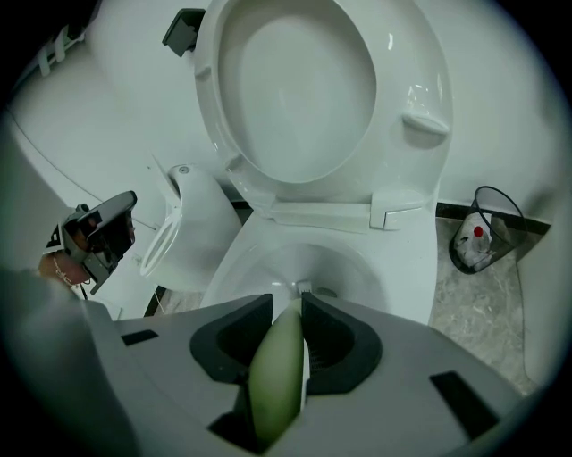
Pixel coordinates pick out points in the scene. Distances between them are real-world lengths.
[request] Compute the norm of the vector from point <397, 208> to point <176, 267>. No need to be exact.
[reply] Roughly 77 cm
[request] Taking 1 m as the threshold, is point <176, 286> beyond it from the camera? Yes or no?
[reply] No
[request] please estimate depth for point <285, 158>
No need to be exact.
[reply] Roughly 21 cm
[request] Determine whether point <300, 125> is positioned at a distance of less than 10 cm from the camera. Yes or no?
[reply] No
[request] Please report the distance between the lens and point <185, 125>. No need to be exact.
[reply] Roughly 57 cm
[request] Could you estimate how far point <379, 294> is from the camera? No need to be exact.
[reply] Roughly 15 cm
